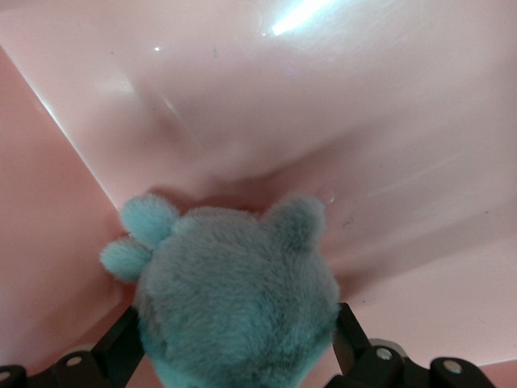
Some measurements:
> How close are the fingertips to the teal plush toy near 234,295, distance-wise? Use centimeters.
From the end effector fingertips to the teal plush toy near 234,295 it is 5.1 cm.
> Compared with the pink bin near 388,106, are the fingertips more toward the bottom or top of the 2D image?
The fingertips are closer to the bottom edge than the pink bin near 388,106.
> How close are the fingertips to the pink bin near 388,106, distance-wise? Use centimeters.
From the end effector fingertips to the pink bin near 388,106 it is 12.2 cm.
